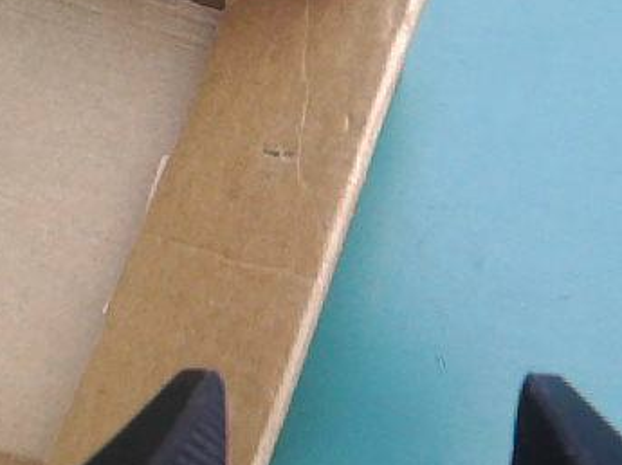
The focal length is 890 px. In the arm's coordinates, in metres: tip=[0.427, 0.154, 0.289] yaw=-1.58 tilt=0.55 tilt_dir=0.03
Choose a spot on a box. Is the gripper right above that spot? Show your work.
Box: at (92, 85)
Going straight down, the gripper lands at: (375, 397)
Gap right in the image ≈ -0.104 m
Gap up in the image ≈ 0.110 m
Image right, in the arm's axes = (cos(yaw), sin(yaw)) = (cos(-1.58), sin(-1.58)) = (-0.009, -1.000)
Image up, in the arm's axes = (-sin(yaw), cos(yaw)) = (1.000, -0.009)
Move = gap right · image right + gap up · image up = -0.104 · (-0.009, -1.000) + 0.110 · (1.000, -0.009) = (0.111, 0.103) m
New position = tip + move = (0.427, 0.154) + (0.111, 0.103) = (0.538, 0.257) m
Distance to move = √(0.111² + 0.103²) = 0.151 m
Lined up (within 0.02 m)? 0.151 ≥ 0.02, so no
